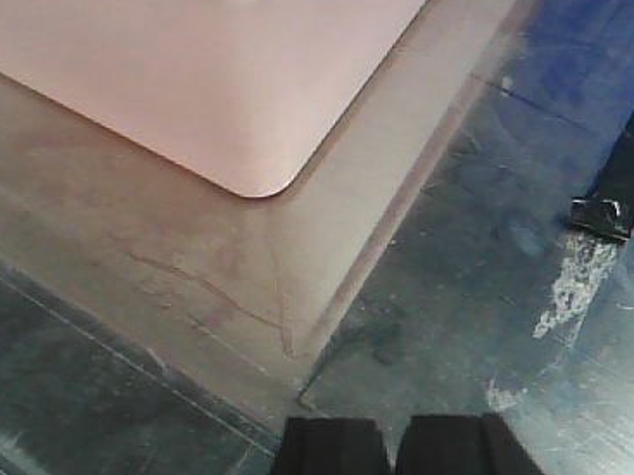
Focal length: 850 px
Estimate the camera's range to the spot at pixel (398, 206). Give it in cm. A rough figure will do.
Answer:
I'd say 24 centimeters.
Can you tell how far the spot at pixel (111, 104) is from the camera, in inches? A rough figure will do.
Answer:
Approximately 10 inches.
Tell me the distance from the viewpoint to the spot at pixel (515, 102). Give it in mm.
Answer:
It's 260 millimeters away.
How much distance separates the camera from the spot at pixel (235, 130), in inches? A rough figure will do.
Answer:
I'd say 9 inches.
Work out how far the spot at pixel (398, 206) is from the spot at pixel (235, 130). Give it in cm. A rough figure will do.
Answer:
~5 centimeters
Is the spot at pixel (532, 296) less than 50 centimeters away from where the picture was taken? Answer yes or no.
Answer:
Yes.
